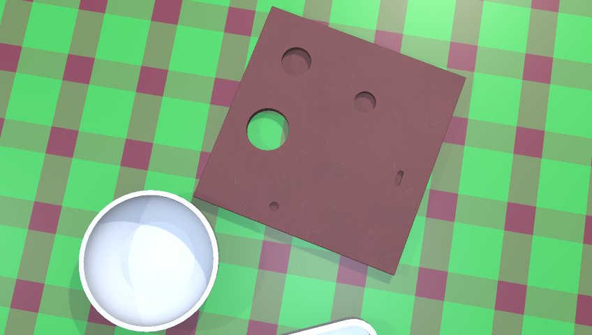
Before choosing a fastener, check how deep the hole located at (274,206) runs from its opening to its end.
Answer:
0.003 metres
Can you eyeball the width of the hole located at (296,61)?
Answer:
0.023 metres
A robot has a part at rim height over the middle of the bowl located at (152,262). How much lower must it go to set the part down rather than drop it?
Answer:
0.026 metres
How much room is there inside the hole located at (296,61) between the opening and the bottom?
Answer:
0.006 metres
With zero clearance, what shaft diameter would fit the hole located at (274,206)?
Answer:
0.007 metres
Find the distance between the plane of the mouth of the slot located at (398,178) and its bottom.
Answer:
0.003 metres
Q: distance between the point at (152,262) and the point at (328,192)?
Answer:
0.142 metres
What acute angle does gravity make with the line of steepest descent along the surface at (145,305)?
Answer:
57°
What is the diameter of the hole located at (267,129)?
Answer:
0.033 metres
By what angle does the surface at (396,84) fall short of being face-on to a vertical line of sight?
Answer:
0°
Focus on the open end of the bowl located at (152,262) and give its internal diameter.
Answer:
0.093 metres
